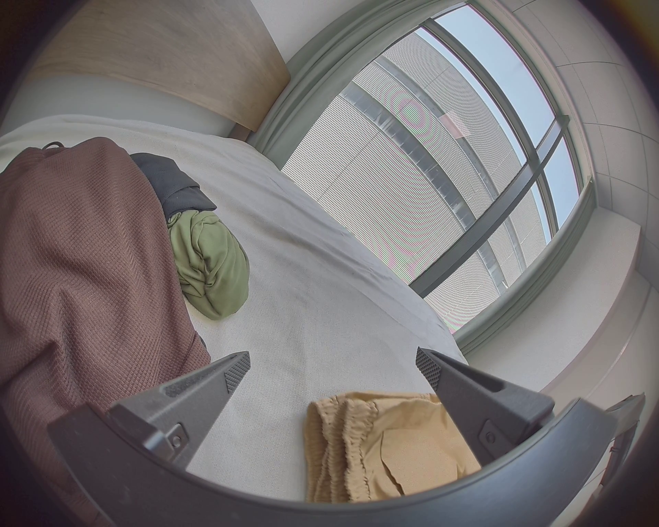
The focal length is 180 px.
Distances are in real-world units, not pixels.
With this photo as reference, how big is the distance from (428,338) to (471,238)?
100.4 centimetres

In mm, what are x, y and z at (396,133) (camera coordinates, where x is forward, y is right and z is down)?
(938, 429, -830)

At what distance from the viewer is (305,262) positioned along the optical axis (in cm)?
36.9

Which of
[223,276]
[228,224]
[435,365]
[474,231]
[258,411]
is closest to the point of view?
[435,365]

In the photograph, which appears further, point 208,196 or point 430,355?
point 208,196

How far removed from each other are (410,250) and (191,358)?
54.85 inches

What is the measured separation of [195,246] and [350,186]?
3.593 feet

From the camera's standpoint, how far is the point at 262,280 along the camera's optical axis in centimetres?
24.8

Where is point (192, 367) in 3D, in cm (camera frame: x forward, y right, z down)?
(10.4, -10.6, 8.0)

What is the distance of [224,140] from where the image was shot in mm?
585

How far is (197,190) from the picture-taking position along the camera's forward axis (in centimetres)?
19.7

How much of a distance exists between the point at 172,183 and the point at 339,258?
1.467 ft

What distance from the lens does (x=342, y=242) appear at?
0.725 m

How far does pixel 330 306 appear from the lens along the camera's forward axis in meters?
0.320

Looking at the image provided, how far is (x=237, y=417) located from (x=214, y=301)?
0.108m

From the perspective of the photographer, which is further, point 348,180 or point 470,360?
point 470,360

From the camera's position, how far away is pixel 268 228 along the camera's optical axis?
358 mm

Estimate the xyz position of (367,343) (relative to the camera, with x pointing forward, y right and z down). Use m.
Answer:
(0.316, 0.071, 0.149)

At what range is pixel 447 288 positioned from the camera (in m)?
1.309

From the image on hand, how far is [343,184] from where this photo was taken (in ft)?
3.581

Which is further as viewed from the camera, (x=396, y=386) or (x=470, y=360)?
(x=470, y=360)

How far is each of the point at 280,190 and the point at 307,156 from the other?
556 mm

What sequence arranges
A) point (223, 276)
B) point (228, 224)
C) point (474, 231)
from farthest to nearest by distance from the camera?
1. point (474, 231)
2. point (228, 224)
3. point (223, 276)
